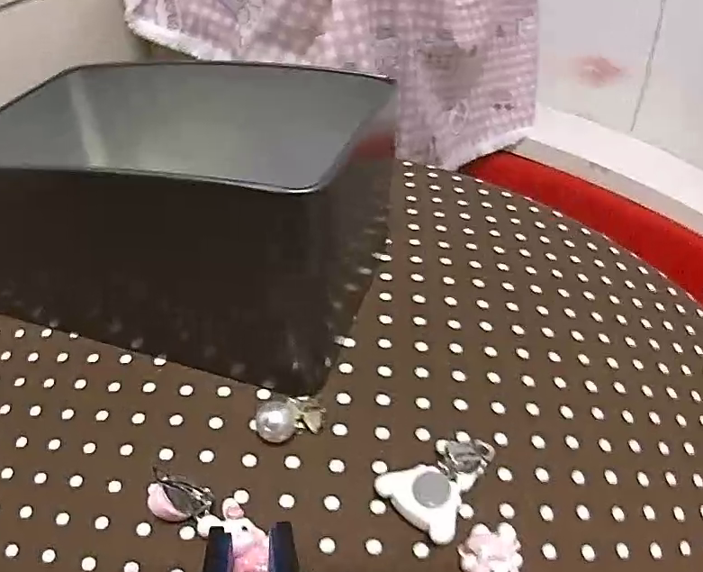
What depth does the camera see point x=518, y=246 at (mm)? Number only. 233
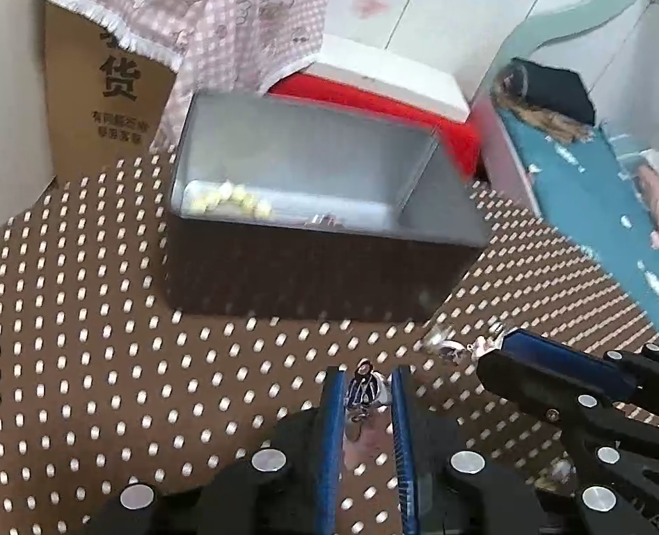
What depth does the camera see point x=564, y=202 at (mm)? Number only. 994
